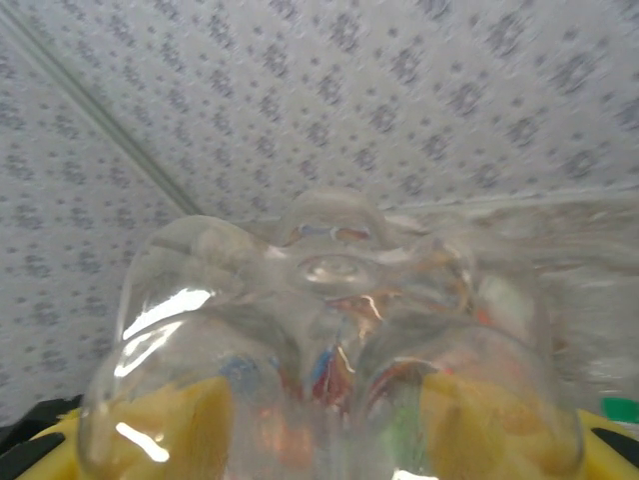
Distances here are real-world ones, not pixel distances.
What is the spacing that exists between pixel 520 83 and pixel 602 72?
7.8 centimetres

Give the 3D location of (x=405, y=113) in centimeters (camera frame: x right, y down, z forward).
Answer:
(11.8, -17.6, 54.1)

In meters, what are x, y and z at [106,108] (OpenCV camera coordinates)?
(-0.428, -0.263, 0.771)

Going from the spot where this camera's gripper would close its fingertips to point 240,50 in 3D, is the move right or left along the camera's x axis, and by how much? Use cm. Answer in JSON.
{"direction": "left", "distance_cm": 11.7}

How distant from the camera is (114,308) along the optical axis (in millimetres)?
788

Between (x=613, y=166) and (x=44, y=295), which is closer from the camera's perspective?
(x=613, y=166)

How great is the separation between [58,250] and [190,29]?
1.514 feet

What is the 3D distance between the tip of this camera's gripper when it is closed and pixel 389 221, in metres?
0.583

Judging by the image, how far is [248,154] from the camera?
727 mm

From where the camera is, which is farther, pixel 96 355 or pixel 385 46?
pixel 96 355

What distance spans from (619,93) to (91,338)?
0.907 metres

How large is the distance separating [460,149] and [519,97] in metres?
0.105

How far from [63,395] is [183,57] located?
0.632 meters

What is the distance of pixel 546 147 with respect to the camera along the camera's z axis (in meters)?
0.503

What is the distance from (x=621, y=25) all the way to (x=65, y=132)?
849mm

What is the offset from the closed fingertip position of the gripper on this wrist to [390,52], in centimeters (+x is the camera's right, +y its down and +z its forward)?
(8.6, -26.8, 38.8)

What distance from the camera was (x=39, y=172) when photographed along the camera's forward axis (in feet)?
2.269

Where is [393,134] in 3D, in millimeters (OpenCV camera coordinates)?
(108, -156, 574)

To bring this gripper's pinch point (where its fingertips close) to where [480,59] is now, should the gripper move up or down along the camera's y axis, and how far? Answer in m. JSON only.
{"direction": "up", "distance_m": 0.245}

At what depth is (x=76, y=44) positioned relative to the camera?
0.665 m

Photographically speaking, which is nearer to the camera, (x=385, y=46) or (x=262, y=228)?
(x=385, y=46)

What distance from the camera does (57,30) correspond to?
2.154 feet

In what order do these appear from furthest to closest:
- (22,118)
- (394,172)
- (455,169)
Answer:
(22,118) → (394,172) → (455,169)

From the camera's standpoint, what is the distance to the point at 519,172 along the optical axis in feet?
1.786

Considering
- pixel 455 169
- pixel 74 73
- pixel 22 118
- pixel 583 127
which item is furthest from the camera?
pixel 74 73

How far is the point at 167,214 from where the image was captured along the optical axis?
0.894 metres

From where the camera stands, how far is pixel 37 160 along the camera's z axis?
689 mm
